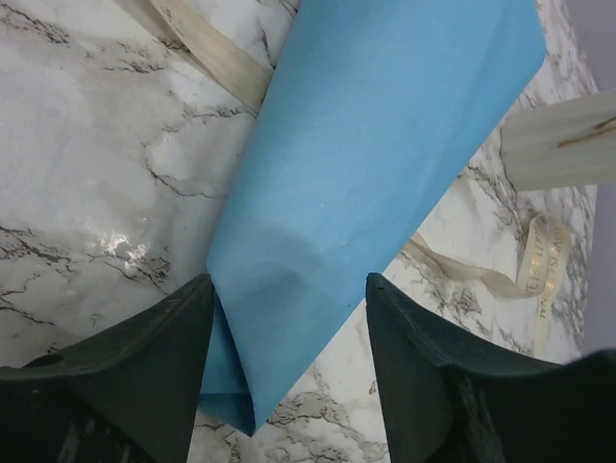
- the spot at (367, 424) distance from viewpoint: 25.1 centimetres
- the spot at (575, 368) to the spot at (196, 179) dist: 16.5 centimetres
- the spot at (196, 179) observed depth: 18.1 centimetres
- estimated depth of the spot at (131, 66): 16.5 centimetres
